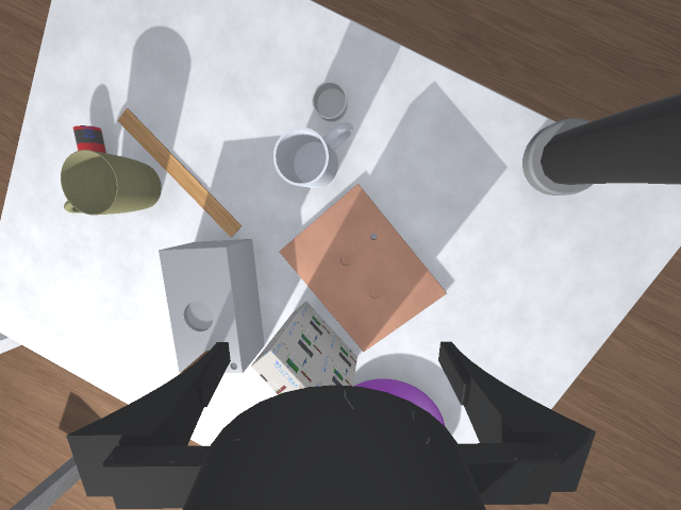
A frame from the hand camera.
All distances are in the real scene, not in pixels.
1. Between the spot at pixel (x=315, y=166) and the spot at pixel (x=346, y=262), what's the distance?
about 5.6 inches
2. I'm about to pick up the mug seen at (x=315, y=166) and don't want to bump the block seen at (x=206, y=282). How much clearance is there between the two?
about 4.4 inches
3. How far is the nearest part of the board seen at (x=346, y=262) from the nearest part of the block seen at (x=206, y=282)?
about 1.7 inches
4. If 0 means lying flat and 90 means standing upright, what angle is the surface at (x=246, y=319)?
about 90°
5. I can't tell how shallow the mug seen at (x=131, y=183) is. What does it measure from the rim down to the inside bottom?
about 3.1 inches
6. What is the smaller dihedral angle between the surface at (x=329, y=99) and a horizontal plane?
about 0°
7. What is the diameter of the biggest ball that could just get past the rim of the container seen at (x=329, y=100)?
about 1.6 inches
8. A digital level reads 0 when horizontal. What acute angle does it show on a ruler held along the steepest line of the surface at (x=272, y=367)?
about 0°
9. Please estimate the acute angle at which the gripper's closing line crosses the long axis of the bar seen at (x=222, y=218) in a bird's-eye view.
about 46°
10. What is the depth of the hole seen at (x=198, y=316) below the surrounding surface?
about 0.3 inches
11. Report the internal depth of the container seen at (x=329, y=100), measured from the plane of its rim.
about 0.7 inches
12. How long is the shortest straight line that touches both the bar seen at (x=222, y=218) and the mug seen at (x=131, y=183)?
about 0.5 inches
